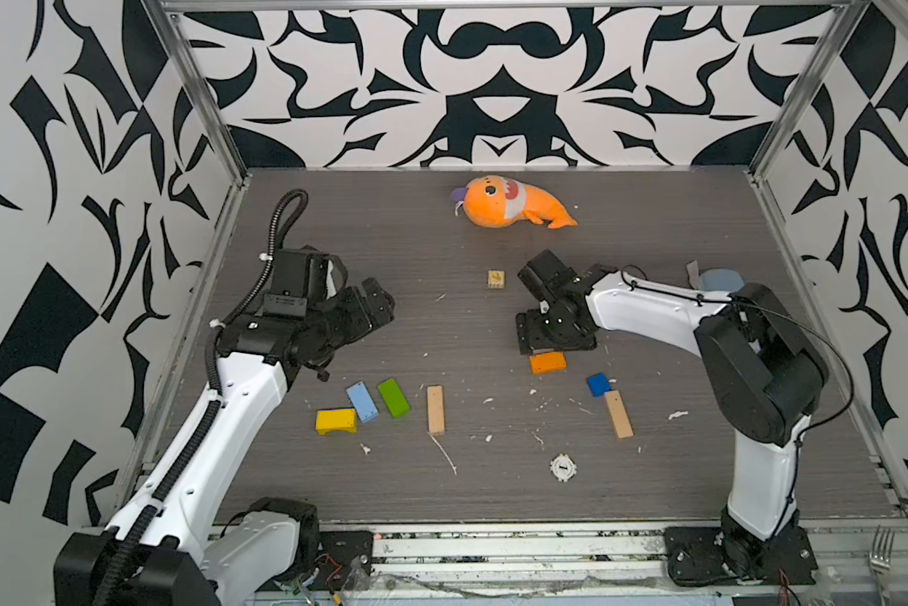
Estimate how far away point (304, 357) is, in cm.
59.1
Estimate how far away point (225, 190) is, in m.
1.269
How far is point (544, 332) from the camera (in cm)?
86.0
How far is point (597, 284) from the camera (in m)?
0.700
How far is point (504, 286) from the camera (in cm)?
103.3
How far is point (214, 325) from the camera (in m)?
0.583
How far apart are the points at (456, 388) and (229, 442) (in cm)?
48.3
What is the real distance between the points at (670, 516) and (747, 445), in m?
0.294
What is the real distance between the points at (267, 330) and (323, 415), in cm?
35.9
